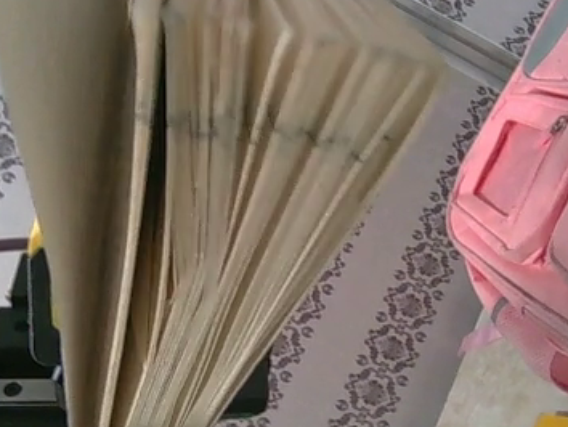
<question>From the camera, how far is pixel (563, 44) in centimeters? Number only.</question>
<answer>47.4</answer>
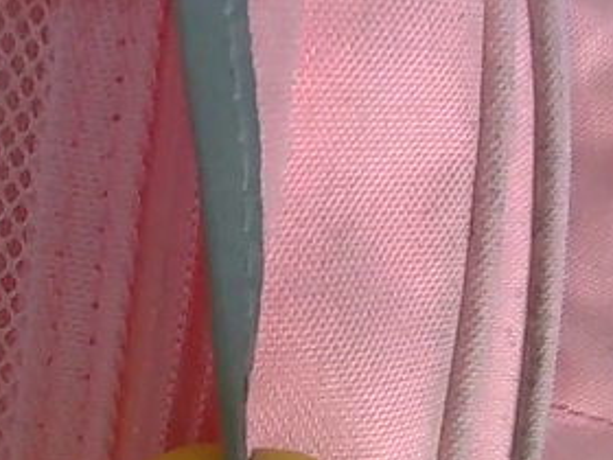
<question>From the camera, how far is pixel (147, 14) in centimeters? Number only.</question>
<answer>8.7</answer>
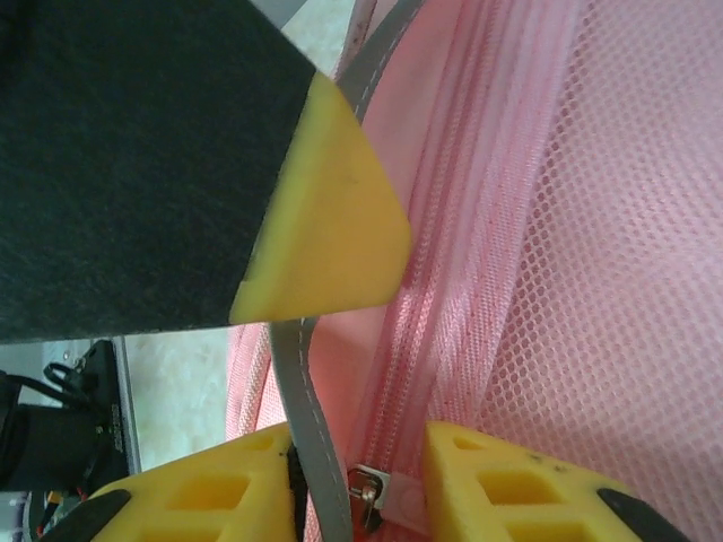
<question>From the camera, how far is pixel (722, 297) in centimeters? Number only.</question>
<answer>8.7</answer>
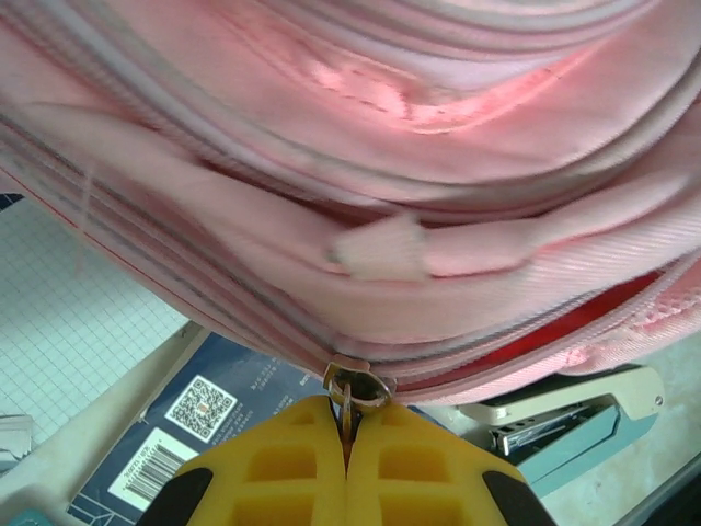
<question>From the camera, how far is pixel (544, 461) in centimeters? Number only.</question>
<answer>26.1</answer>
